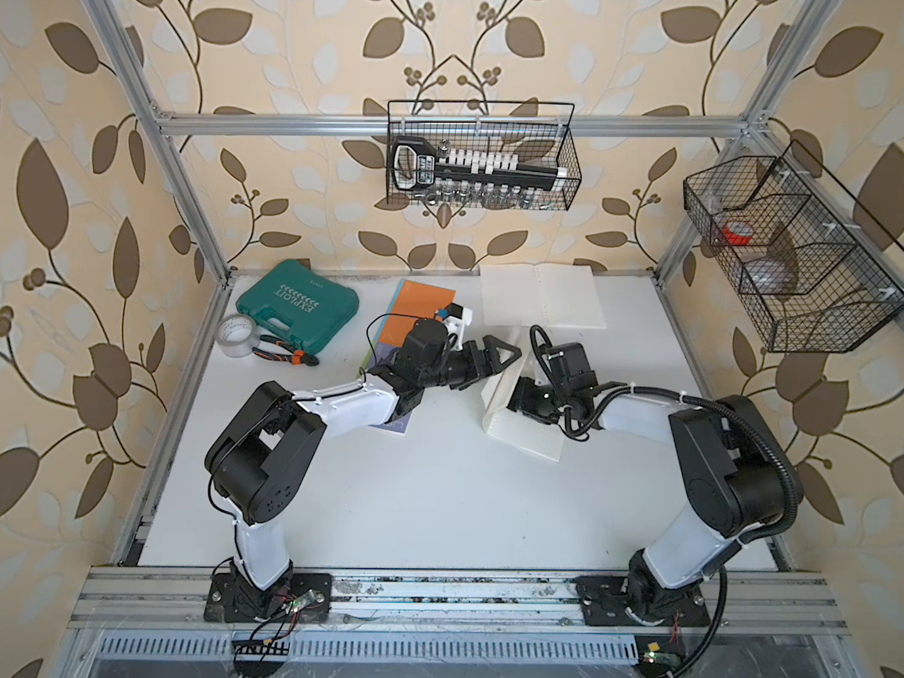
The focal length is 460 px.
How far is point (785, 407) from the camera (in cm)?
86.7
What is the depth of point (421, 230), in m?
1.163
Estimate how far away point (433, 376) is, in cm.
74.3
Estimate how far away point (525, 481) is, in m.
0.896
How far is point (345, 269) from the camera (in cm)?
126.3
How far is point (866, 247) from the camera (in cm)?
68.9
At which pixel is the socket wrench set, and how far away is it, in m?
(441, 176), 0.873 m
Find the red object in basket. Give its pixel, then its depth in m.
(736, 232), 0.825 m
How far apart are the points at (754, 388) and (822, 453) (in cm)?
17.6
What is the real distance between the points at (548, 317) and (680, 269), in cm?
39.5
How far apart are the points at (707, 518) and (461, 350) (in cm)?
41.0
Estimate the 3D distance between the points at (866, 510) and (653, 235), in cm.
68.9
